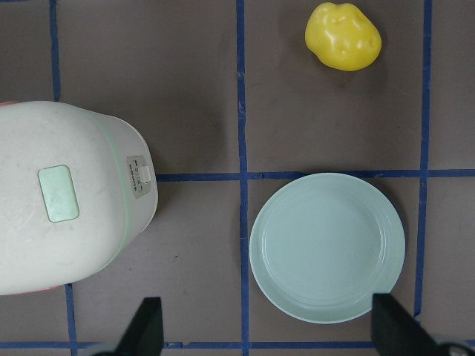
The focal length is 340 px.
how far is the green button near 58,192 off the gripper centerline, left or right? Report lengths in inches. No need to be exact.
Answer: left: 6 in
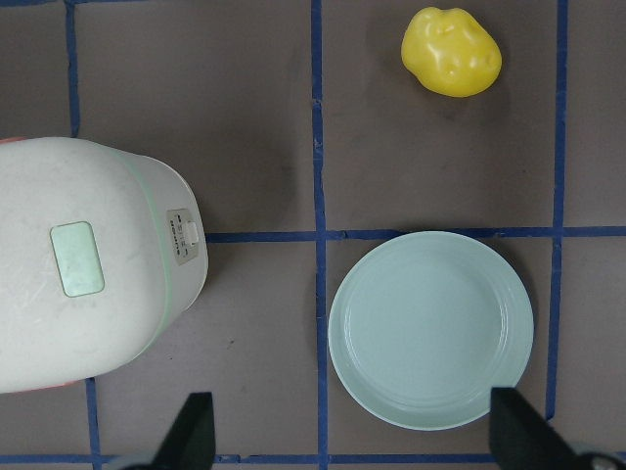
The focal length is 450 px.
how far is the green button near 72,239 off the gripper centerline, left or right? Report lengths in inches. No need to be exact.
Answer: left: 6 in
